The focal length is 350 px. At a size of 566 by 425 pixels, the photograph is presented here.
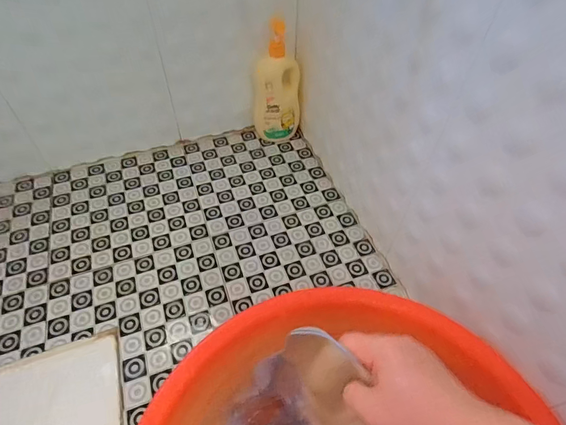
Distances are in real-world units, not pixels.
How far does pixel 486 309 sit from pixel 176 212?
55.9 centimetres

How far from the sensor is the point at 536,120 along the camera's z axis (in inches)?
12.84

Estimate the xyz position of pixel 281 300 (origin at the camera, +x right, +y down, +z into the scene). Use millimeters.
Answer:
(-1, 113, 455)

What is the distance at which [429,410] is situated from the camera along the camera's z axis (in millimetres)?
253

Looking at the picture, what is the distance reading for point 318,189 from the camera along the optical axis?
761 mm

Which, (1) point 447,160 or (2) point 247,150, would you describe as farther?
(2) point 247,150

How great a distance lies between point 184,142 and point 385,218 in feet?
1.65

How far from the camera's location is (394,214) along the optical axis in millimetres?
579

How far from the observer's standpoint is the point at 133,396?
50.0 centimetres

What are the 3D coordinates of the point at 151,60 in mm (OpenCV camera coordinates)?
(-259, -301, 698)

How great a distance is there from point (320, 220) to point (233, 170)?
232 mm

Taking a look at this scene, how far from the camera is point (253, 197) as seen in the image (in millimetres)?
745

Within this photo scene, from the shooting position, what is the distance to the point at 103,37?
649 millimetres

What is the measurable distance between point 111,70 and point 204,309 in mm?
500

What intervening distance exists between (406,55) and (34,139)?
28.85 inches

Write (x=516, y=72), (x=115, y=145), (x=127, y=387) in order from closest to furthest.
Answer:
(x=516, y=72)
(x=127, y=387)
(x=115, y=145)

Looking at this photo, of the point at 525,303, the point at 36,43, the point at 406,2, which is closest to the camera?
the point at 525,303

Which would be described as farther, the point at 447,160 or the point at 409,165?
the point at 409,165

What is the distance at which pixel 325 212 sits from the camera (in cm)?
72.3

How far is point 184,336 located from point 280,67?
1.789 ft

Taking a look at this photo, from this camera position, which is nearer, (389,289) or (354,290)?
(354,290)

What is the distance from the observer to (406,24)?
1.464ft

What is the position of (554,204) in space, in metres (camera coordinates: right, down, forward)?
(0.255, -0.008, 0.332)
